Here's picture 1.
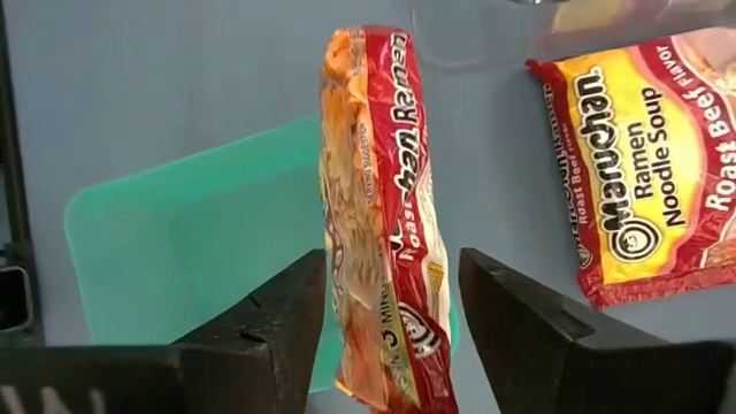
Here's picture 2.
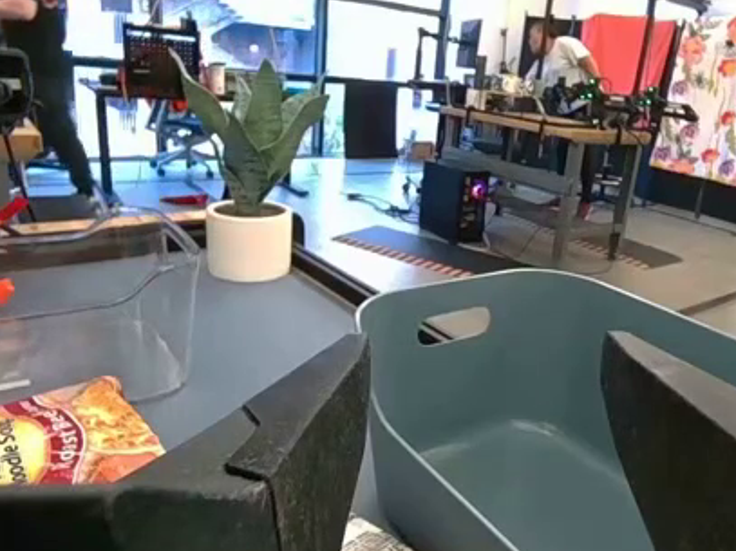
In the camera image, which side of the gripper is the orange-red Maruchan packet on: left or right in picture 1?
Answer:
Right
